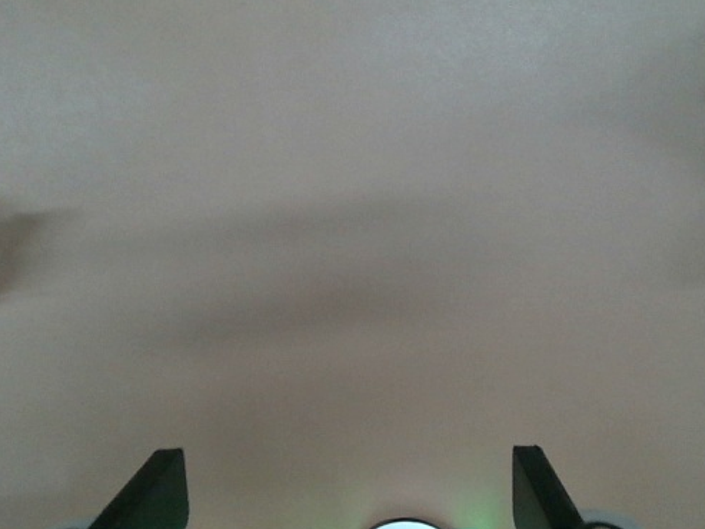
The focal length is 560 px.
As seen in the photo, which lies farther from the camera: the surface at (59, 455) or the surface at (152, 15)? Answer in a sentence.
Looking at the surface at (59, 455) and the surface at (152, 15), the one further back is the surface at (59, 455).

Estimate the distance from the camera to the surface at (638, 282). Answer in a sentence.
The depth of the surface at (638, 282) is 608 mm.

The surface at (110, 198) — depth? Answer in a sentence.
The camera depth at the surface at (110, 198) is 648 mm.

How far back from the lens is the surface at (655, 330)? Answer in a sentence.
The distance from the camera to the surface at (655, 330) is 621 mm.

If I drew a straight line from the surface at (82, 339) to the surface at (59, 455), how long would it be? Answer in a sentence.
The estimated distance from the surface at (59, 455) to the surface at (82, 339) is 175 mm.

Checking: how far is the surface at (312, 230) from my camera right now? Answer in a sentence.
In camera coordinates, the surface at (312, 230) has a depth of 633 mm.

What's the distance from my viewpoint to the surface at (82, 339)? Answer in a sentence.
Seen from the camera, the surface at (82, 339) lies at a depth of 701 mm.

